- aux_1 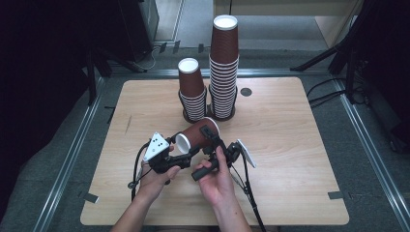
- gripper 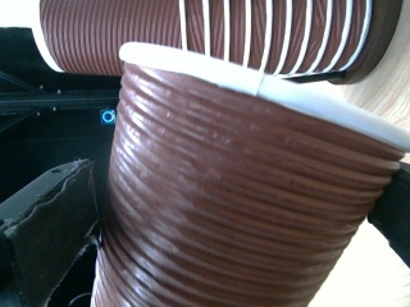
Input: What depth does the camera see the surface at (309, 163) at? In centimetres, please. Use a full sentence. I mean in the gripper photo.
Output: The distance from the camera to the surface at (309, 163) comes out to 5.8 cm.
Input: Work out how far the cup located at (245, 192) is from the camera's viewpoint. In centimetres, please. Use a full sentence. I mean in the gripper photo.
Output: The depth of the cup located at (245, 192) is 6.0 cm.
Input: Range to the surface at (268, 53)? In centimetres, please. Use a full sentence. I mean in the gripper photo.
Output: The depth of the surface at (268, 53) is 20.2 cm.
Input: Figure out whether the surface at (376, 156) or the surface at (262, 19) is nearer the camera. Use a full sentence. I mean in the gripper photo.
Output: In the comparison between the surface at (262, 19) and the surface at (376, 156), the closer to the camera is the surface at (376, 156).
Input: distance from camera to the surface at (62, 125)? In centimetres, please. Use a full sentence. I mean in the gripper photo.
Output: The surface at (62, 125) lies at roughly 144.1 cm from the camera.
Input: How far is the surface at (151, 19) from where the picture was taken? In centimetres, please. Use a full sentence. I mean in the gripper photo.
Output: The surface at (151, 19) sits 19.1 cm from the camera.
